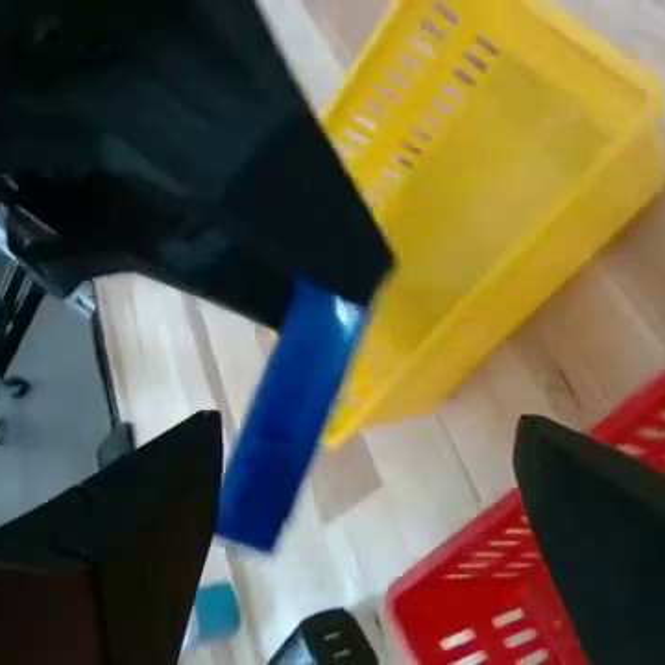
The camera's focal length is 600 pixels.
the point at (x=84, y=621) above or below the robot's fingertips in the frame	Below.
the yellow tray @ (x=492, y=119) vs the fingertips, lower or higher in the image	Higher.
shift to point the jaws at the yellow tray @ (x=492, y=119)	Right: 6.2 centimetres and up: 5.3 centimetres.
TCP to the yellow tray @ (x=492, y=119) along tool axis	16.4 centimetres.
